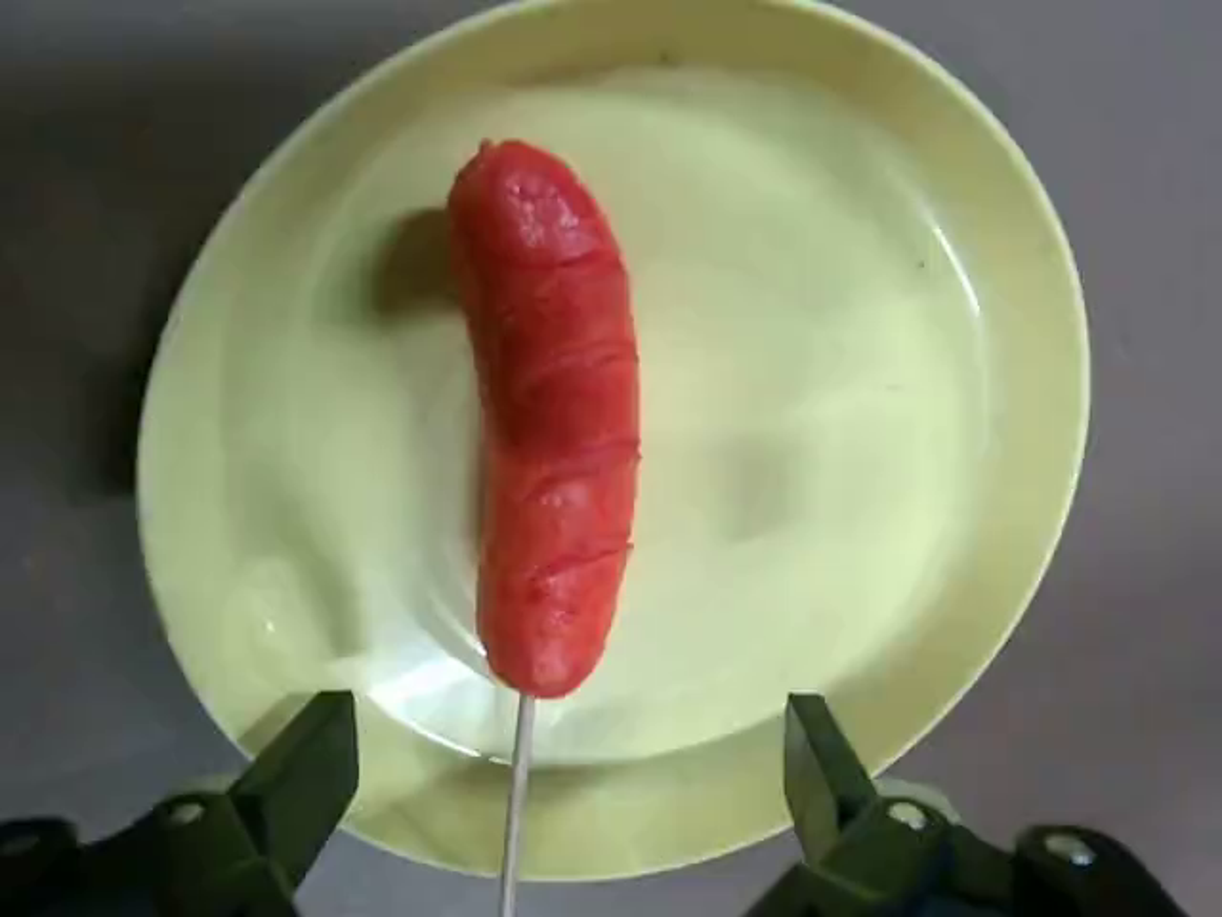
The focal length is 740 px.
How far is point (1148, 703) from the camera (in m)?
0.23
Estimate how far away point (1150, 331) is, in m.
0.17
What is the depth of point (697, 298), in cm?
14.5
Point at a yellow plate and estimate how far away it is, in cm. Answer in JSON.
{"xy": [802, 421], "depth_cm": 16.1}
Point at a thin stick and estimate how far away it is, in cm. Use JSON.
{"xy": [520, 803], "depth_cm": 15.7}
